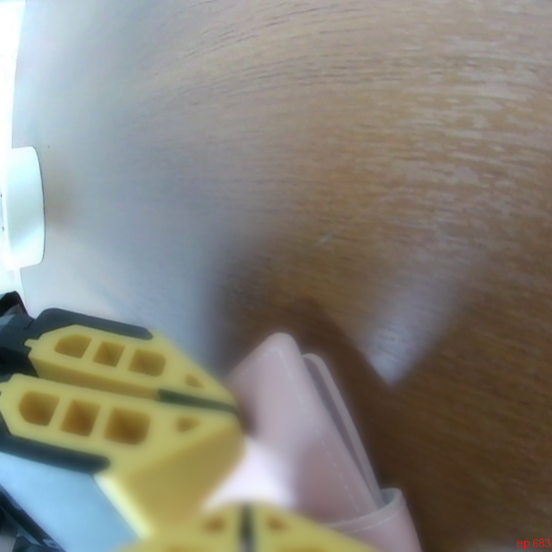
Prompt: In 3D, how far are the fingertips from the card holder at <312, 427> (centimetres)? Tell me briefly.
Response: Right now, the card holder at <312, 427> is 2.4 cm from the gripper tips.

